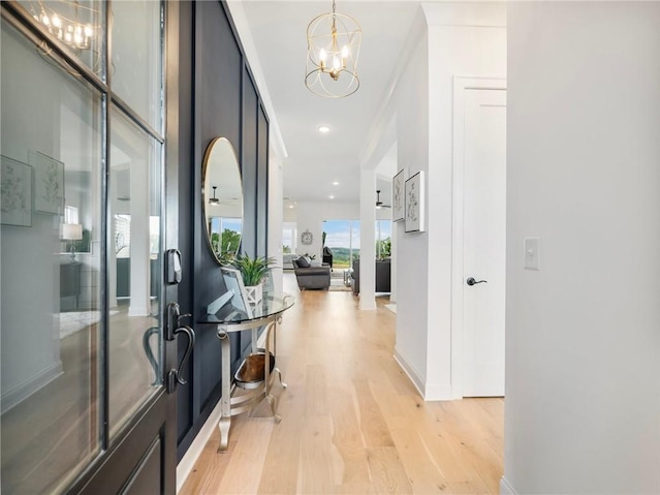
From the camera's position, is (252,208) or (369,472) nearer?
(369,472)

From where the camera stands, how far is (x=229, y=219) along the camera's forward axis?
2267 millimetres

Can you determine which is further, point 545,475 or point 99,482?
point 545,475

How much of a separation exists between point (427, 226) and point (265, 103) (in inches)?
101

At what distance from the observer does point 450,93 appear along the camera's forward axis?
2341 millimetres

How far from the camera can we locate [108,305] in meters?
0.76

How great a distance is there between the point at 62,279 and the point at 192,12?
1.70 meters

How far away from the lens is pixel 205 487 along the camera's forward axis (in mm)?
1473

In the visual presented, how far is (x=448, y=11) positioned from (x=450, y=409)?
9.60ft

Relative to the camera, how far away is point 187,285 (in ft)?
5.30

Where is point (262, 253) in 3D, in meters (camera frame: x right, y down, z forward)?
(-0.82, 0.08, 3.79)

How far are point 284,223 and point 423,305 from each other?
11193 mm

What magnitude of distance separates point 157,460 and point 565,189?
5.05 ft

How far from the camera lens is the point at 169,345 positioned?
98 centimetres

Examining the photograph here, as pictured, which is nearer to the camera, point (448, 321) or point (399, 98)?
point (448, 321)

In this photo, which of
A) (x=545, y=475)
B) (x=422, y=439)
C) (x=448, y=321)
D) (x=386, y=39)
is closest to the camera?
(x=545, y=475)

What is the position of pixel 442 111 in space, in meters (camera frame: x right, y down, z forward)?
(0.85, -1.03, 2.33)

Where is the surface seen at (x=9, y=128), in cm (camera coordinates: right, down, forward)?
(-55, -20, 53)

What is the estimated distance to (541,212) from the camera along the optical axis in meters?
1.16

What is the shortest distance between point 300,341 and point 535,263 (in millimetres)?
2957

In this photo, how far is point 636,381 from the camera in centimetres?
80

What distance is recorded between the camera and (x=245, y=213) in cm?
292

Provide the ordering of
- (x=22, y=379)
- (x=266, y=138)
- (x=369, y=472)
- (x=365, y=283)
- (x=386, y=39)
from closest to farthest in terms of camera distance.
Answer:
1. (x=22, y=379)
2. (x=369, y=472)
3. (x=386, y=39)
4. (x=266, y=138)
5. (x=365, y=283)
